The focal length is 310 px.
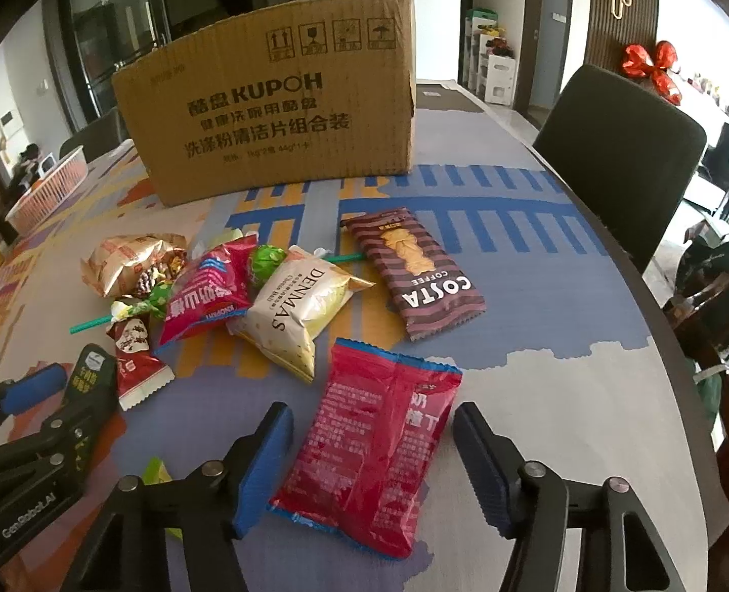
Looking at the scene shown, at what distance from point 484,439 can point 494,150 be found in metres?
0.286

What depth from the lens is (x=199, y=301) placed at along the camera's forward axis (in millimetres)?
131

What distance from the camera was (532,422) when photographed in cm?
11.2

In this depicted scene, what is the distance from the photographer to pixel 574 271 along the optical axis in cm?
16.5

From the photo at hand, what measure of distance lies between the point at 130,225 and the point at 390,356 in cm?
29.2

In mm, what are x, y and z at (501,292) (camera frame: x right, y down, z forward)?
(74, -3, 157)

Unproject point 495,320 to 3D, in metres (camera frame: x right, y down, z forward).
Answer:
(0.066, 0.011, 0.147)

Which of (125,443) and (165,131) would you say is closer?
(125,443)

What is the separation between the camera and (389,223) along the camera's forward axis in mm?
183

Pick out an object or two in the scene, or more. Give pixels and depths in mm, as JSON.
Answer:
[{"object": "red packet", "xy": [369, 445], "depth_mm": 99}]

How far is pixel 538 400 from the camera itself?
0.118 m

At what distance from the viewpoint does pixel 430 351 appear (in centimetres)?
13.9

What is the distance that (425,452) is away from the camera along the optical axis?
3.84 inches

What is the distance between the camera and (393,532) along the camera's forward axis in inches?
3.24

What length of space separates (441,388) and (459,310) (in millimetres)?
45

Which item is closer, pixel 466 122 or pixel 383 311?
pixel 383 311

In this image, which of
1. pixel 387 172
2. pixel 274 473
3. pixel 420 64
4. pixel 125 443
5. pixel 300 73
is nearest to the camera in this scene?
pixel 274 473
